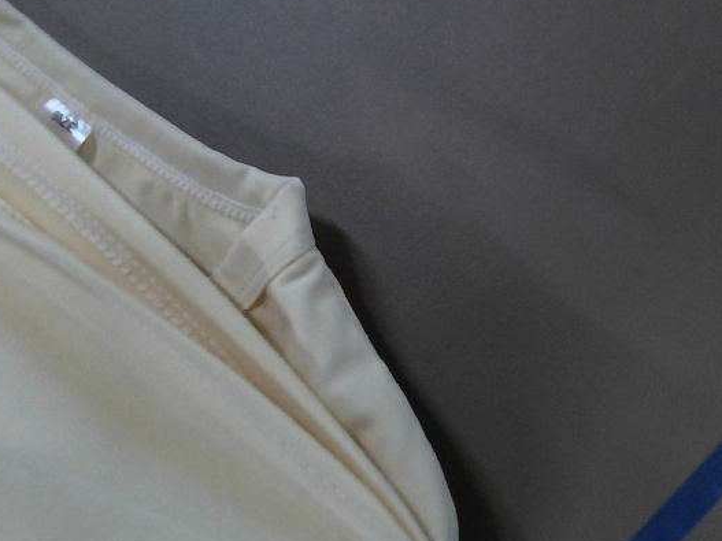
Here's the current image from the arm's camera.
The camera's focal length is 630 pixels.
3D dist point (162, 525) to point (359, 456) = 7 cm.
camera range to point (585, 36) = 19 cm.
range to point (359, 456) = 17 cm.
